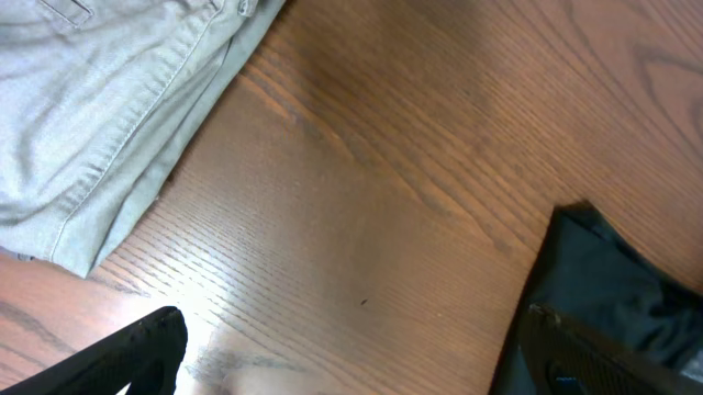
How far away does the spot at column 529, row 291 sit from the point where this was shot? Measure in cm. 36.1
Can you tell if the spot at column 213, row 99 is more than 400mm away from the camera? No
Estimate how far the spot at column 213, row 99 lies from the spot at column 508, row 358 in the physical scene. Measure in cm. 36.5
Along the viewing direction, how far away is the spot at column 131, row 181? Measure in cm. 23.2
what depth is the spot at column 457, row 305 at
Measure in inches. 13.6
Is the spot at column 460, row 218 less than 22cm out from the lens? No
